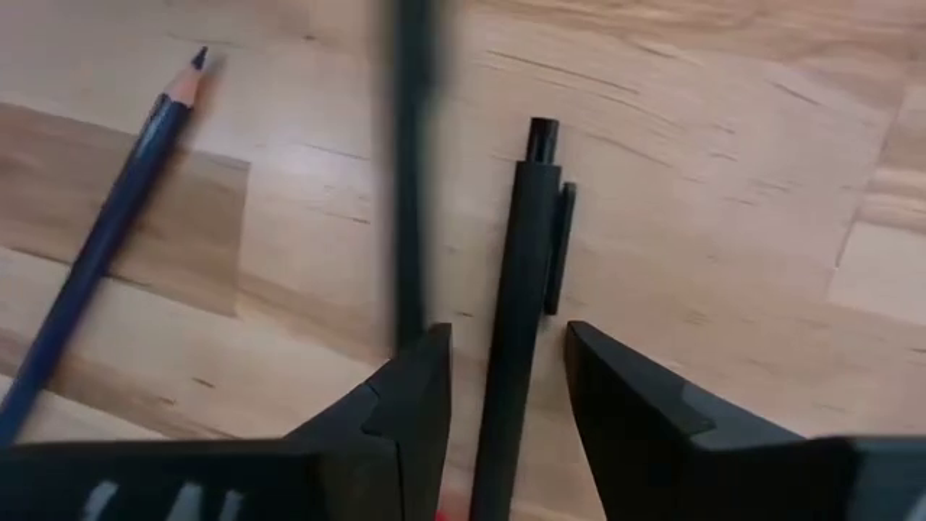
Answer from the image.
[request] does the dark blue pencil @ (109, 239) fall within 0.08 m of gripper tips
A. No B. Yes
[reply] A
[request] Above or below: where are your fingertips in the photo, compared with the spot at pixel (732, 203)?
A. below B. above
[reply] A
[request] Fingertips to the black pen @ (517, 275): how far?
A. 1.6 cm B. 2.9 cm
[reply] A
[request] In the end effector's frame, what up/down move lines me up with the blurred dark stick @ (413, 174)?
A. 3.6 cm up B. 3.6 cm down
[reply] A
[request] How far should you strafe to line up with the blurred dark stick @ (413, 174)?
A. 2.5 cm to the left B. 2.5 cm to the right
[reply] A
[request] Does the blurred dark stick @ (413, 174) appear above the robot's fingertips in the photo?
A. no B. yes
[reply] B
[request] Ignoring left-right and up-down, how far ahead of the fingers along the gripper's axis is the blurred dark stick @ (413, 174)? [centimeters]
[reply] 1.6 cm
